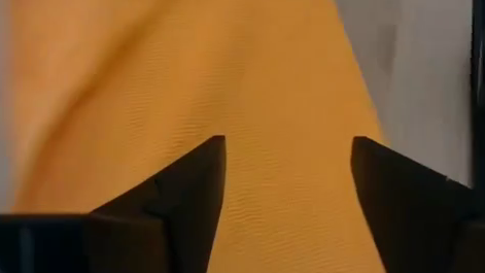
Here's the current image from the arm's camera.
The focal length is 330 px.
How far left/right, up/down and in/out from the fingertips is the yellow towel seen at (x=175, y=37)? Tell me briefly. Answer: 2.4 in left, 0.9 in up and 3.7 in forward, relative to the hand.
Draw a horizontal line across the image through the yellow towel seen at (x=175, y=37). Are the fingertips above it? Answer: No.
